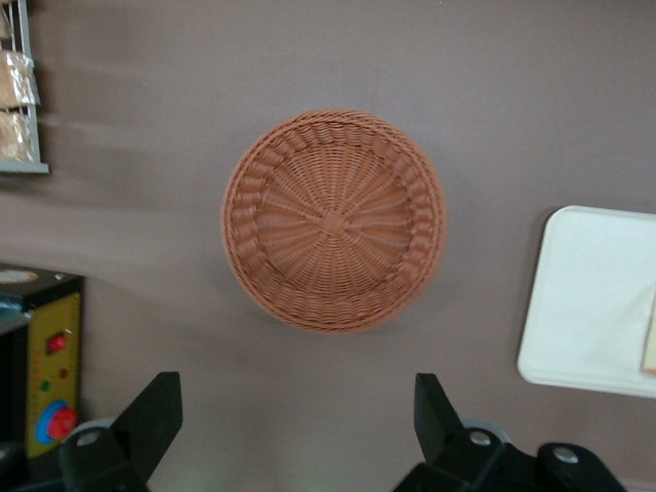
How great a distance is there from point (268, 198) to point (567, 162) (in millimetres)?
418

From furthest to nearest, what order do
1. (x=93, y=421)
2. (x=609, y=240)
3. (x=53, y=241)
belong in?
(x=93, y=421)
(x=53, y=241)
(x=609, y=240)

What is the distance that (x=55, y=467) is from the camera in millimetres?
98

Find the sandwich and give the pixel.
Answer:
[650,344]

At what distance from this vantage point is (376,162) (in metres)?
0.542

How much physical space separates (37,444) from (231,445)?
0.264 metres

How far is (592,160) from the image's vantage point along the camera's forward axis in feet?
1.785

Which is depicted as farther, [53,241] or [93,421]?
[93,421]

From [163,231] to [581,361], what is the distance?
651mm

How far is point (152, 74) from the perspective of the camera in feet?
1.803

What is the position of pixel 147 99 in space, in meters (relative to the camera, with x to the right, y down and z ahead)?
(-0.258, -0.213, 0.556)

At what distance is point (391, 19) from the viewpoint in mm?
526

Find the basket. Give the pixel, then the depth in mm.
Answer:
(334,217), 556 mm

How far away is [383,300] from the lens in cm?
54.8

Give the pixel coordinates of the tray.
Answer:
[595, 297]

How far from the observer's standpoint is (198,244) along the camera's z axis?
58.6 centimetres

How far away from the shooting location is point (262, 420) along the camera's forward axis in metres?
0.628

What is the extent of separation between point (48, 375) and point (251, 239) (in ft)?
1.104

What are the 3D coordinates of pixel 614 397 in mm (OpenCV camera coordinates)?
(429, 221, 598)
